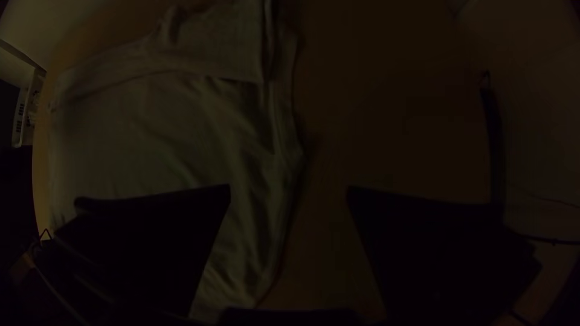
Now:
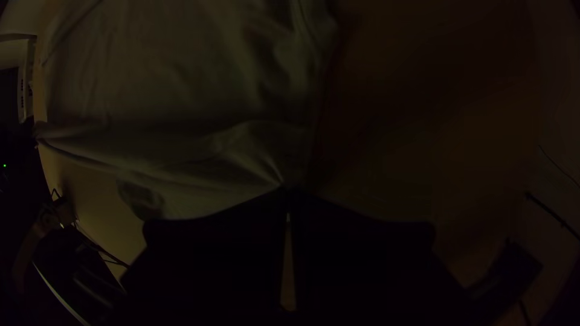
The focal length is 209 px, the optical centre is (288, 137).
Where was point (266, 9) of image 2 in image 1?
[257, 138]
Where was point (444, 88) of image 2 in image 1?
[386, 184]
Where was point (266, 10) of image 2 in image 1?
[256, 138]
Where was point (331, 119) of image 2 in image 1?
[300, 215]
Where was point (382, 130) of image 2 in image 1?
[337, 219]
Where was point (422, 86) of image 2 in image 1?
[367, 186]
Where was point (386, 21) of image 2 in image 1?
[340, 142]
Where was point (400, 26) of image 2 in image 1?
[351, 144]
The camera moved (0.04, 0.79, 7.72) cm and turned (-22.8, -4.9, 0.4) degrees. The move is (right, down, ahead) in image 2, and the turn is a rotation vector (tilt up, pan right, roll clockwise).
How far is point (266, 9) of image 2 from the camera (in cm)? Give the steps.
In image 1: (257, 138)
Lens distortion: too large to triangulate
Estimated depth ≈ 13.3 cm
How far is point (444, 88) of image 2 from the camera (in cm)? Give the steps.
In image 1: (386, 184)
Lens distortion: too large to triangulate
Estimated depth ≈ 13.6 cm
